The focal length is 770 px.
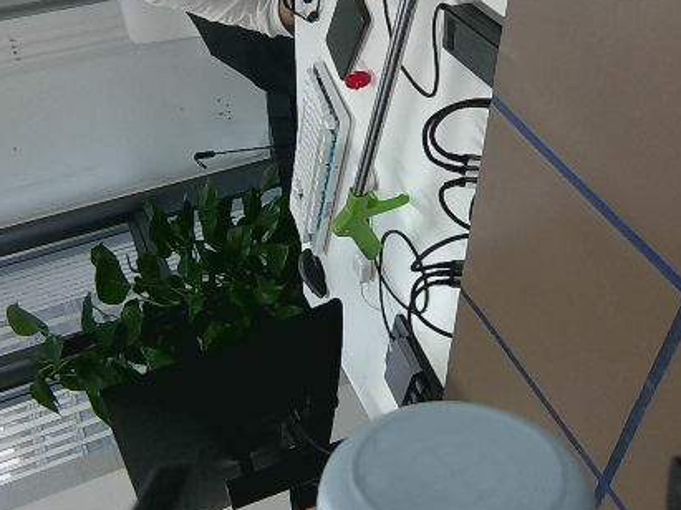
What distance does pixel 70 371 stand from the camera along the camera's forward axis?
2.839 meters

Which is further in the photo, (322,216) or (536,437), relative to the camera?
(322,216)

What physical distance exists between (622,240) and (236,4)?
3.995 ft

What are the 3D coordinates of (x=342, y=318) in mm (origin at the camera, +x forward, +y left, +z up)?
(1017, -3, -83)

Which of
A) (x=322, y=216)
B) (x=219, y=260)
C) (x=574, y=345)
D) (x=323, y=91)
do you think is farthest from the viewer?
(x=219, y=260)

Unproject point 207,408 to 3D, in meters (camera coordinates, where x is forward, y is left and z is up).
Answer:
(1.022, 0.171, -0.198)

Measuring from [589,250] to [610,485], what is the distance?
21.5 cm

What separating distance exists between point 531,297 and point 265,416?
543mm

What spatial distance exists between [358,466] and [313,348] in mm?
882

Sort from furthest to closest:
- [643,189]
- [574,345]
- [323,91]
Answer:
[323,91] → [574,345] → [643,189]

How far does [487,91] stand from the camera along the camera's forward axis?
763 mm

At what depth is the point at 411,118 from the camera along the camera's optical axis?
948 mm

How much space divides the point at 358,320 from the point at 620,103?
95.5cm

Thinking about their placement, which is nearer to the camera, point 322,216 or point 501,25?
point 501,25

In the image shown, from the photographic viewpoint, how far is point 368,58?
102.4 cm

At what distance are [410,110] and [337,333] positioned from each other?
0.314 m

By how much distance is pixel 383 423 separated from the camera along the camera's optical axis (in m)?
0.169

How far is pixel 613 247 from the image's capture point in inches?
21.13

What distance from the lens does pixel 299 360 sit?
3.412 feet

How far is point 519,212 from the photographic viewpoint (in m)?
0.641

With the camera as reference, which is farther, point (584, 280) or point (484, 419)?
point (584, 280)

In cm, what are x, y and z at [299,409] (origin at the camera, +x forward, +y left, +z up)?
(112.6, 5.9, -22.2)

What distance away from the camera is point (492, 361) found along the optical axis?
78.8cm
